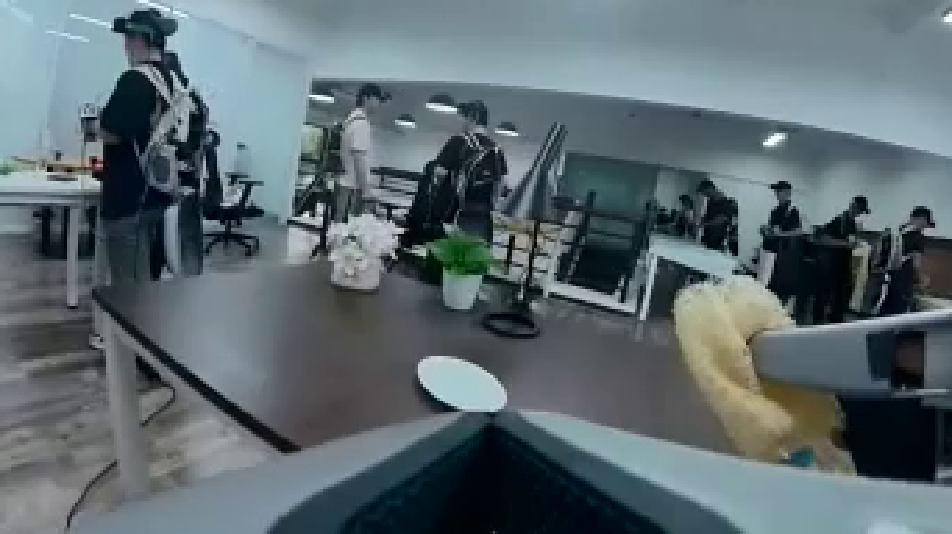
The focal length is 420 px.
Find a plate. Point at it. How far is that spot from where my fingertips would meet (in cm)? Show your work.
Where the fingertips would meet: pixel (513, 401), depth ≈ 11.0 cm
Plate: pixel (457, 382), depth ≈ 64.4 cm
Ahead = object depth − fingertip depth = 64.4 − 11.0 = 53.4 cm
Right of the fingertips ≈ -5.1 cm
Down from the fingertips ≈ 22.6 cm
Distance = √(ahead² + right² + down²) = √(53.4² + (-5.1)² + 22.6²) = 58.2 cm
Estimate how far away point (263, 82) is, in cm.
458.0
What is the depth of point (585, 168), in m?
5.09
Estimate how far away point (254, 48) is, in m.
4.40
